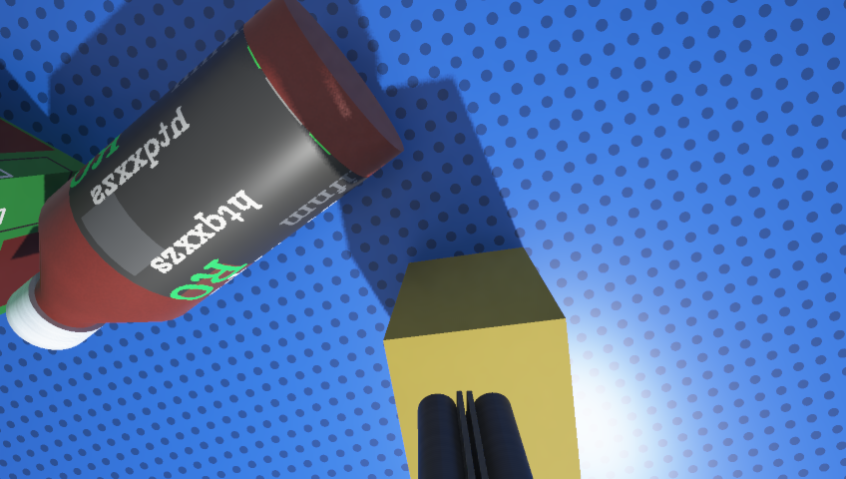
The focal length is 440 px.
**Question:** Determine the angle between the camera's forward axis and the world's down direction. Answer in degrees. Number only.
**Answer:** 14

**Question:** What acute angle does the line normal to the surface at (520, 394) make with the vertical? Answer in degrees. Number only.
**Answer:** 0

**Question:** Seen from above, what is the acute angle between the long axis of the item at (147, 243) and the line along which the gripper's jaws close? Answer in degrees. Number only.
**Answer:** 35

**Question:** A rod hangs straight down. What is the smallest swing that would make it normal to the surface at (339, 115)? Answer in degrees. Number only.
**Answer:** 23

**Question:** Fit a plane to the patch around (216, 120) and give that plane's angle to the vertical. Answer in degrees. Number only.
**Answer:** 79

